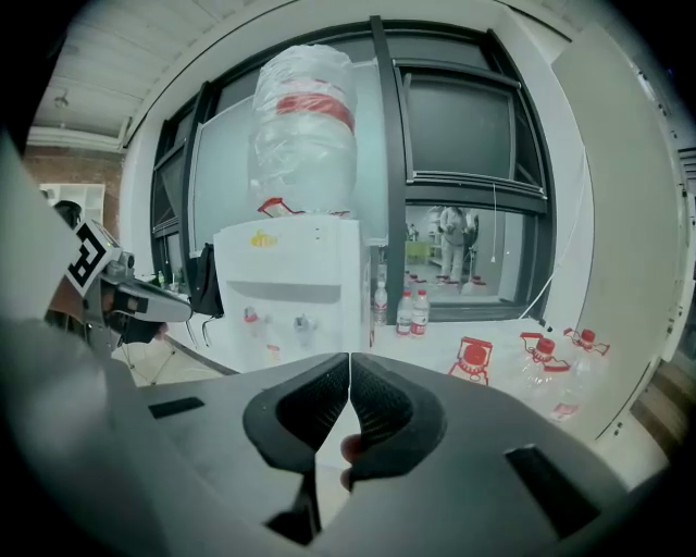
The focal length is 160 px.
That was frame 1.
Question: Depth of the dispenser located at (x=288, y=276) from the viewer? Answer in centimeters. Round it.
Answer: 25 cm

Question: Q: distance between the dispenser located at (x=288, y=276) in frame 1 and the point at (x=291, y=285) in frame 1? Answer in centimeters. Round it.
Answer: 5 cm

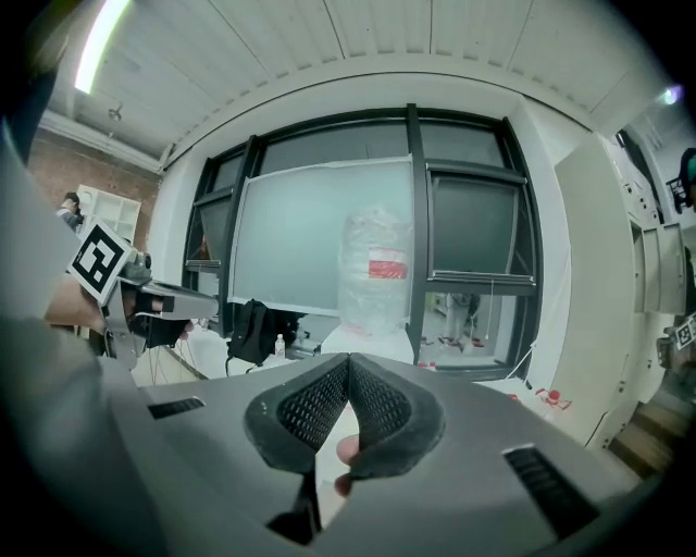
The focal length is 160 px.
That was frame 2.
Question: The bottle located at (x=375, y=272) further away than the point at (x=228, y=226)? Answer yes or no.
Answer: No

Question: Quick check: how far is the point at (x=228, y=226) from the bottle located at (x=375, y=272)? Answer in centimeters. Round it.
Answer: 161 cm

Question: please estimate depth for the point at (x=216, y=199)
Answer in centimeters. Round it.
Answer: 156 cm

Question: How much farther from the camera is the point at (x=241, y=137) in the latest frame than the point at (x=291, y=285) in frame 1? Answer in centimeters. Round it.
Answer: 115 cm

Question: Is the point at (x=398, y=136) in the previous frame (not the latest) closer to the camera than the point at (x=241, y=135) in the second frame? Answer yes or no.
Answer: Yes

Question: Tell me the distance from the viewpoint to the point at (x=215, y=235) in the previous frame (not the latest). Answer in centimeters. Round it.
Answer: 28 cm

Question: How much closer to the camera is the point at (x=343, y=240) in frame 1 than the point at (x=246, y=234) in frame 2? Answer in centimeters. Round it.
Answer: 123 cm

